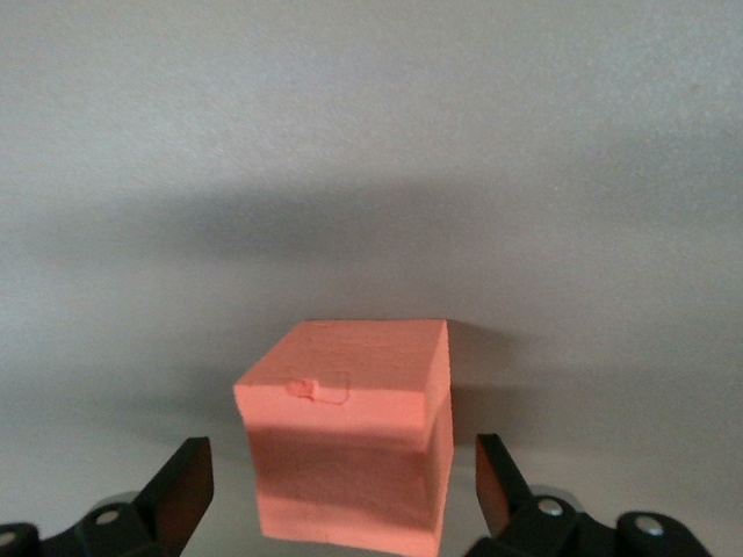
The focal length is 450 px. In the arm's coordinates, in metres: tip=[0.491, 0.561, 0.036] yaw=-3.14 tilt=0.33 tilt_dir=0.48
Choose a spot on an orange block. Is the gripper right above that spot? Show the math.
Orange block: at (348, 441)
Going straight down, the gripper lands at: (344, 443)
Gap right in the picture: about 0.012 m
Gap up in the picture: about 0.023 m
Picture right, in the arm's axes = (cos(yaw), sin(yaw)) = (cos(-3.14), sin(-3.14)) = (-1.000, -0.002)
Picture up, in the arm's axes = (-sin(yaw), cos(yaw)) = (0.002, -1.000)
Move = gap right * picture right + gap up * picture up = 0.012 * (-1.000, -0.002) + 0.023 * (0.002, -1.000) = (-0.012, -0.023) m
New position = tip + move = (0.491, 0.561) + (-0.012, -0.023) = (0.479, 0.538) m
Distance to move = sqrt((-0.012)^2 + (-0.023)^2) = 0.026 m
Lined up (within 0.02 m)? 0.026 >= 0.02, so no
